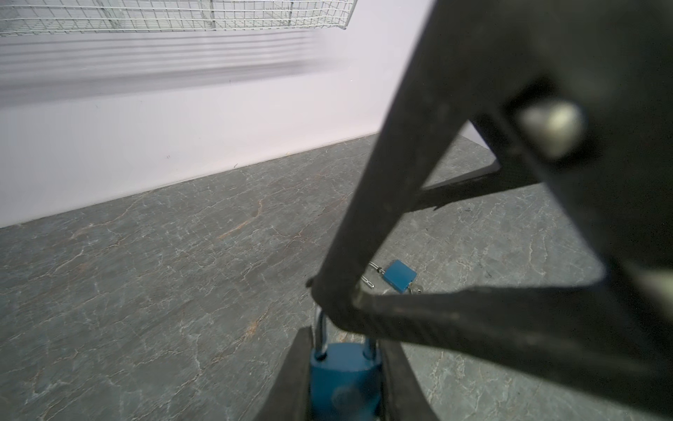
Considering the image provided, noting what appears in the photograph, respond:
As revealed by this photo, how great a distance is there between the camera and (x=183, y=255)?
0.371 metres

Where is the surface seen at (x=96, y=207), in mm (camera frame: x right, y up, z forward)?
(-458, -1, 442)

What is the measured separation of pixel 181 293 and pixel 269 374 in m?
0.167

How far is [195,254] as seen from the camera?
37.4 cm

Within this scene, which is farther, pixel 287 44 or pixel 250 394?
pixel 287 44

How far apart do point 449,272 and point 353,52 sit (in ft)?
1.712

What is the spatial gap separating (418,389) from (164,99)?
0.577 metres

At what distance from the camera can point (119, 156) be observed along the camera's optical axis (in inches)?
17.93

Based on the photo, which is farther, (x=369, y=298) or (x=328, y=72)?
(x=328, y=72)

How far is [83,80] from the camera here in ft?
1.264

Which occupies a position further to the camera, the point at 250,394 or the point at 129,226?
the point at 129,226

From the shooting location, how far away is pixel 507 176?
114 millimetres

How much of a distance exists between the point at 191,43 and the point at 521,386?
682 millimetres

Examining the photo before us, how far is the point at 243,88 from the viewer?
507 mm

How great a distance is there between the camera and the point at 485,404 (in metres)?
0.248

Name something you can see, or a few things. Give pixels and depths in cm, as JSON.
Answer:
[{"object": "held padlock", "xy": [344, 379], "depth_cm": 6.7}]

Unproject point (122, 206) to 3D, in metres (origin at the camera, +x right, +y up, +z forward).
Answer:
(-0.413, 0.001, 0.446)

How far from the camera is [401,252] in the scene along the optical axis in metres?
0.388
